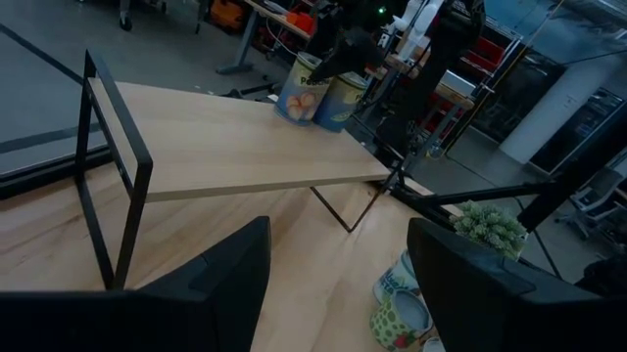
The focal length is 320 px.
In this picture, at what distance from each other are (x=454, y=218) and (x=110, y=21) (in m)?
3.667

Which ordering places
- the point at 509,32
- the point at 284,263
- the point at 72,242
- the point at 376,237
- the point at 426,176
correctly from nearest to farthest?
the point at 72,242
the point at 284,263
the point at 376,237
the point at 426,176
the point at 509,32

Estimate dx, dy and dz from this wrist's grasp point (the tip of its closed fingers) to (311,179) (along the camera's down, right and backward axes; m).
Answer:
(-0.018, -0.016, -0.292)

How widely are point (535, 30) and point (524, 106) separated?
3.893ft

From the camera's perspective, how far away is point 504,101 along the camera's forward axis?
16.079 feet

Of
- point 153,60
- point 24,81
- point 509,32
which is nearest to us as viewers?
point 24,81

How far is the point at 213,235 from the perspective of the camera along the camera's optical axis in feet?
1.485

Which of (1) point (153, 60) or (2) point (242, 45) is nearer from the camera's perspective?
(1) point (153, 60)

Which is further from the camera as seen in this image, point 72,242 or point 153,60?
point 153,60

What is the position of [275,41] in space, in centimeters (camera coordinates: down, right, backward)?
(-160.2, -46.4, -368.3)

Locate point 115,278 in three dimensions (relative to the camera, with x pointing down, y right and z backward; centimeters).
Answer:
(9.8, -19.6, -30.7)

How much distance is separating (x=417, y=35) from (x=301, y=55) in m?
2.207

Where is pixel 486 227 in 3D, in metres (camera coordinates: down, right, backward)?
(0.102, 0.359, -0.661)

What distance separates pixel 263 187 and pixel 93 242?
209mm

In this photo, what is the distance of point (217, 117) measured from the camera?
1.365 ft

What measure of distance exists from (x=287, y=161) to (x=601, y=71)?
563.6 cm

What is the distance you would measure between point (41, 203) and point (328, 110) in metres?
0.411

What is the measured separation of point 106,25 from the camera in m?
2.927

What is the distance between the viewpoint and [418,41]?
2.402 meters

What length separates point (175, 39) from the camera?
3.444m

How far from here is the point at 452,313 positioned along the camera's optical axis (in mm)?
79

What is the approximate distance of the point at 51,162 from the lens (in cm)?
40.0

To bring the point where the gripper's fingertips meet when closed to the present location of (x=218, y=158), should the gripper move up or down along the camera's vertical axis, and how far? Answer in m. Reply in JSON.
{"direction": "up", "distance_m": 0.041}

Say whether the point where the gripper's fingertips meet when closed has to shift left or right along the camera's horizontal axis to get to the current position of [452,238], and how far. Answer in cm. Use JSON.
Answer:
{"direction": "right", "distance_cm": 2.7}

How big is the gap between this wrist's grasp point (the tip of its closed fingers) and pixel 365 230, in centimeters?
54.8

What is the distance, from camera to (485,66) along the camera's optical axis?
3.654 metres

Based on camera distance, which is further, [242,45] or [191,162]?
[242,45]
